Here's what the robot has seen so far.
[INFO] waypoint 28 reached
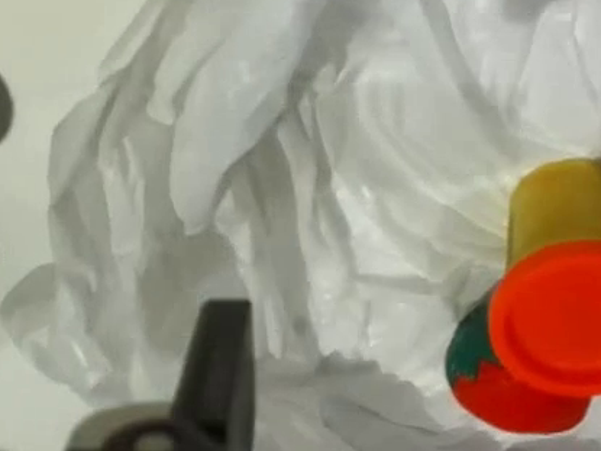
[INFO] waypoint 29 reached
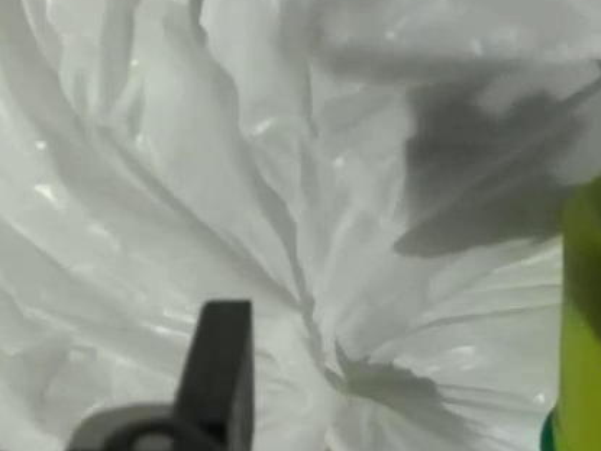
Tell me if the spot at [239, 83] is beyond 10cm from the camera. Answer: yep
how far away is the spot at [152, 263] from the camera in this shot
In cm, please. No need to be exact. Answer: about 23cm
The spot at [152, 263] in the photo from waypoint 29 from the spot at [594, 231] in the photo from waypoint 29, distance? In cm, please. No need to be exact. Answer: about 10cm
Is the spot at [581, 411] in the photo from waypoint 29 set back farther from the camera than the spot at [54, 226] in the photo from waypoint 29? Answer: nope
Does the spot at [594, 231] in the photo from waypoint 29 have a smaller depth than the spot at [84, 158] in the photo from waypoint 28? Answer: yep
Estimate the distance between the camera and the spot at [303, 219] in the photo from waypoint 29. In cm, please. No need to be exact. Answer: about 21cm
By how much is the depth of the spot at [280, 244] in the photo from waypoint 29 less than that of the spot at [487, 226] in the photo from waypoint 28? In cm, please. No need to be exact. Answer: 11cm
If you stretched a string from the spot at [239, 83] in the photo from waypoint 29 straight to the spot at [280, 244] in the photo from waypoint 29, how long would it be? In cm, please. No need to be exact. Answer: about 4cm
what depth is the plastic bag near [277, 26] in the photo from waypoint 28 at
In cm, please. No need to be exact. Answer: about 25cm
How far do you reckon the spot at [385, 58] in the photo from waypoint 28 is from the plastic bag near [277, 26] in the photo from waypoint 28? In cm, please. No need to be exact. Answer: about 6cm
